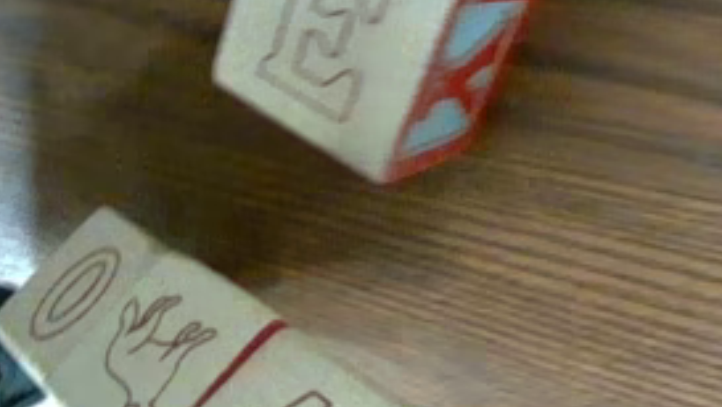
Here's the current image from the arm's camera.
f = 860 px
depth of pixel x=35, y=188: 7.8 inches
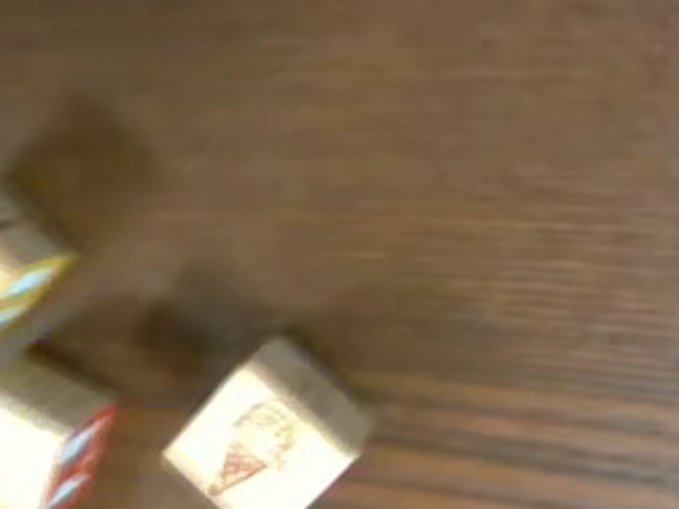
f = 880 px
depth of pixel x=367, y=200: 8.0 inches
